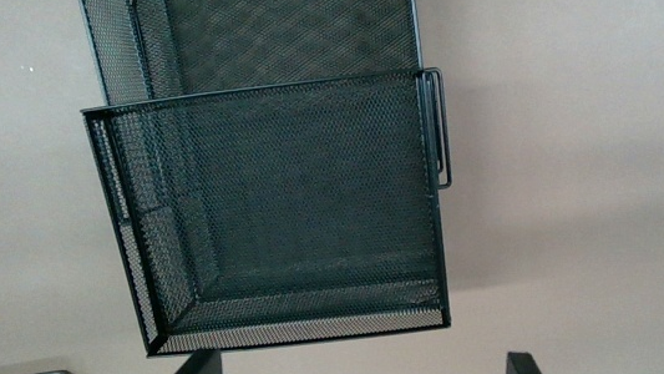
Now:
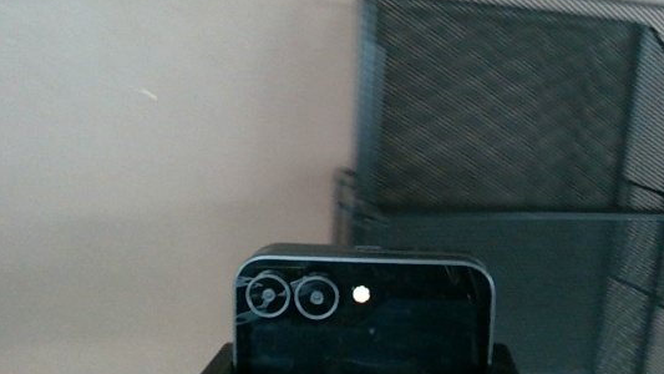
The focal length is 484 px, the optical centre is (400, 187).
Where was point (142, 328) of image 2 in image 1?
[69, 239]
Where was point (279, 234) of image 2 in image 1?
hidden
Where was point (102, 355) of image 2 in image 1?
[48, 260]
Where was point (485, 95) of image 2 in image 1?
[272, 22]
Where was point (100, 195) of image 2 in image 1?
[19, 146]
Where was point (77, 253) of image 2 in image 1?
[15, 189]
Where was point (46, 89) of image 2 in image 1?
out of view
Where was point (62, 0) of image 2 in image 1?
out of view
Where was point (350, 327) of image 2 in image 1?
out of view
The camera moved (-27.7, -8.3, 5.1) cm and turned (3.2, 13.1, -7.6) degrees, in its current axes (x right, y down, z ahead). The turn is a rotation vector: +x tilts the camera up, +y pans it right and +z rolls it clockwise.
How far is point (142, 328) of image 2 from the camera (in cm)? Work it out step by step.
In image 1: (69, 239)
Lens distortion: small
With the camera's turn undone = (69, 239) rotated by (-3.2, -13.1, 7.6) degrees = (-138, 218)
Shift in x = -138 - 142 = -280 px
Pixels from centre = -138 - 400 = -538 px
Depth = (focal length * move right - pixels from centre * move ahead) / shift = (484 * (-27.7) - (-538) * 5.1) / (-280) = (-13406.8 - (-2743.8)) / (-280) = -10663 / (-280) = 38.1 cm
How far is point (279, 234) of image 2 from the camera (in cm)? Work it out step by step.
In image 1: hidden, so can't triangulate
Depth by eye: about 38.2 cm
